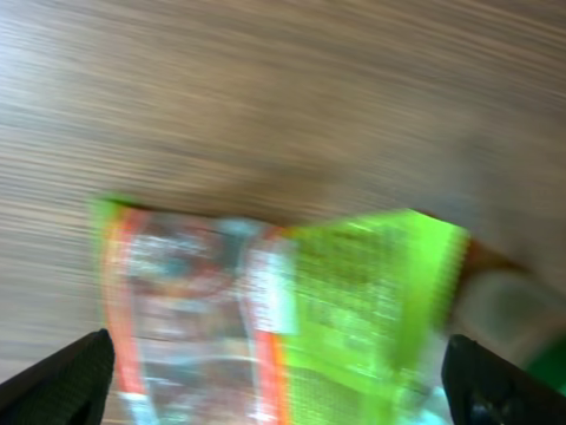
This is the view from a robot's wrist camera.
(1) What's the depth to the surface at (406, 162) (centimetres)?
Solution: 20.0 centimetres.
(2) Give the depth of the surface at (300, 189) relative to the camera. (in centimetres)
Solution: 20.0 centimetres.
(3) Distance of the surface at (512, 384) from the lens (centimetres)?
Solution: 6.9 centimetres.
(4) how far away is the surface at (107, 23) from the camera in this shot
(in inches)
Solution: 6.7 inches.
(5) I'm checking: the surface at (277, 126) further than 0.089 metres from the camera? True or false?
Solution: True.
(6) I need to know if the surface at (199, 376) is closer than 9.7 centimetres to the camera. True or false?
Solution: False.
